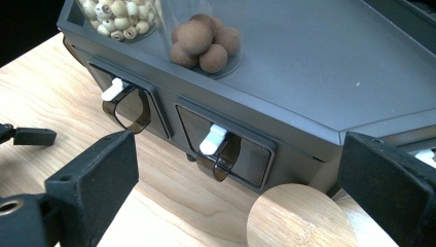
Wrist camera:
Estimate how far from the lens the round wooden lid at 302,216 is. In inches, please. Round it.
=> Approx. 6 inches
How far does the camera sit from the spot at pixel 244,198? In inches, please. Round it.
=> Approx. 9 inches
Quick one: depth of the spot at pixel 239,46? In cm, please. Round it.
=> Approx. 17 centimeters
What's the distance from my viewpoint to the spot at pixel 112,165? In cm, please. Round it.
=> Approx. 7 centimeters
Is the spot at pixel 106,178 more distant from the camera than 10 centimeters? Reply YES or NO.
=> NO
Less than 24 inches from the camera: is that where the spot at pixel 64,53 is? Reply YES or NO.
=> YES
